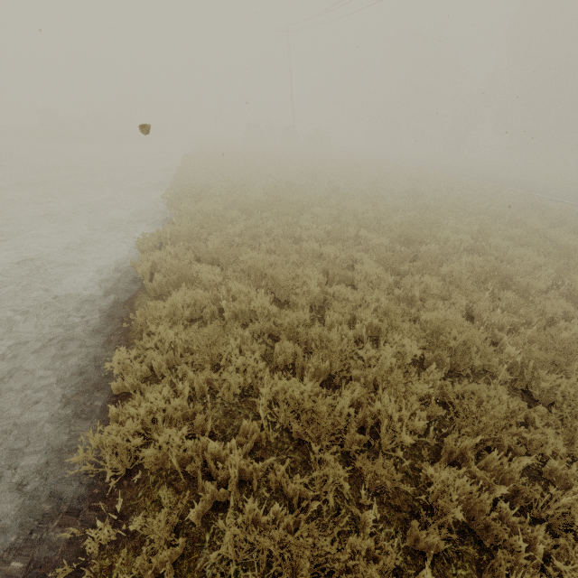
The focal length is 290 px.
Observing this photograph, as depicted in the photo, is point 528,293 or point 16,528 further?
point 528,293

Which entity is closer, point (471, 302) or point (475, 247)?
point (471, 302)

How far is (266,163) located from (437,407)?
1989 cm

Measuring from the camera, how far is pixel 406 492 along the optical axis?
278 centimetres

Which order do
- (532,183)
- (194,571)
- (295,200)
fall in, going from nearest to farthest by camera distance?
(194,571), (295,200), (532,183)

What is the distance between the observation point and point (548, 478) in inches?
117

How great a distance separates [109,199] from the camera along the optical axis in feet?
38.8

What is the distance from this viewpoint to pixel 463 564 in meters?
2.35

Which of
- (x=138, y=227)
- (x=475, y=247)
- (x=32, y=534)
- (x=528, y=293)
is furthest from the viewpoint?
(x=138, y=227)

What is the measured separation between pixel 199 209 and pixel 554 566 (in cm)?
985

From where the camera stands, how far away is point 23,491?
266 centimetres

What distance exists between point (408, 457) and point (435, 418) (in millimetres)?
718

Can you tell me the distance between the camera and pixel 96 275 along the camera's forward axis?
6.21m

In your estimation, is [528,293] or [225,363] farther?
[528,293]

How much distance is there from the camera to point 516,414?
3561mm

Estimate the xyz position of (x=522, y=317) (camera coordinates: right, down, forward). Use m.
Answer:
(4.18, 0.51, 5.18)

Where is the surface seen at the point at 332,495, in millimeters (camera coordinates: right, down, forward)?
(383, 1803, 2525)

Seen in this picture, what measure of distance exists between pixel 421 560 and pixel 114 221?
35.4ft

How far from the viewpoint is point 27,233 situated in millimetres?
8086
